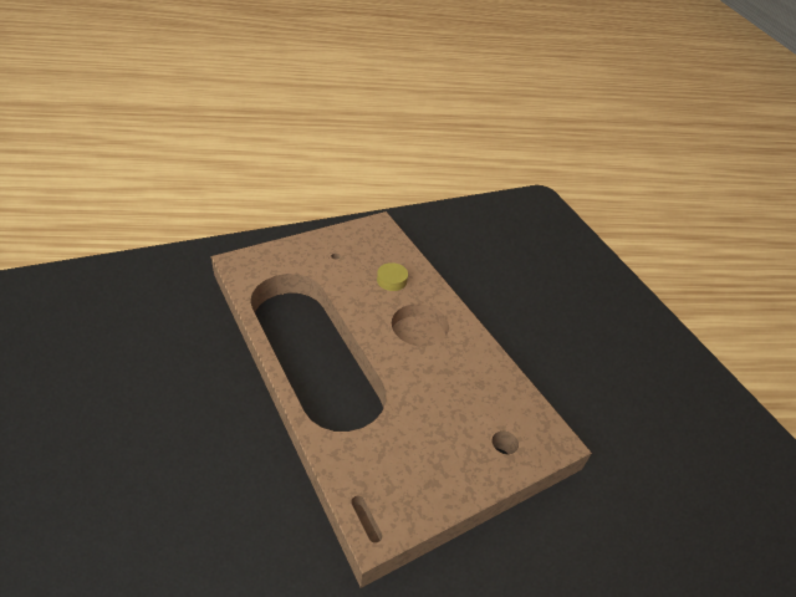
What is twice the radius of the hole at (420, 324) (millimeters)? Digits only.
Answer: 32
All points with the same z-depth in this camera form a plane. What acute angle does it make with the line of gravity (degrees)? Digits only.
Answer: 44
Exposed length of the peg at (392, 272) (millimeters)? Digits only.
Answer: 6
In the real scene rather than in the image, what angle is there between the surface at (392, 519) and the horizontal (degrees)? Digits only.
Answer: 0
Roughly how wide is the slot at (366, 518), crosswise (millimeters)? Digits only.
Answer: 6
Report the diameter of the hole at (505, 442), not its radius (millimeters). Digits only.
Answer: 13
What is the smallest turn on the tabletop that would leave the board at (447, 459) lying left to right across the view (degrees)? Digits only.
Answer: 61
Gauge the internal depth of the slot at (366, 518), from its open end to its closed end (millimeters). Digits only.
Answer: 8
